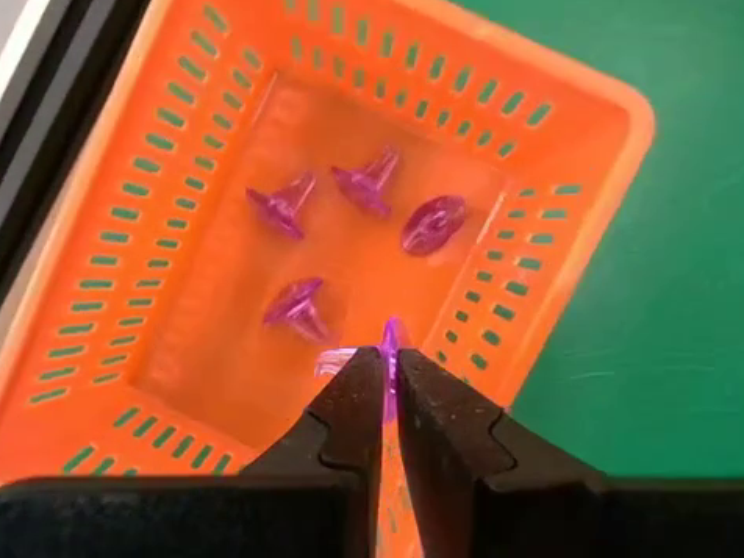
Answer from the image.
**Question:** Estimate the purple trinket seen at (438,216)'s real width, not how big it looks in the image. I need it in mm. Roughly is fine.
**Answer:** 14 mm

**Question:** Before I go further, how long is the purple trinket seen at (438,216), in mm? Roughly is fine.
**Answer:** 24 mm

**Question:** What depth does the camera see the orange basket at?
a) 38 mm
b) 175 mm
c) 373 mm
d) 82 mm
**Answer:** b

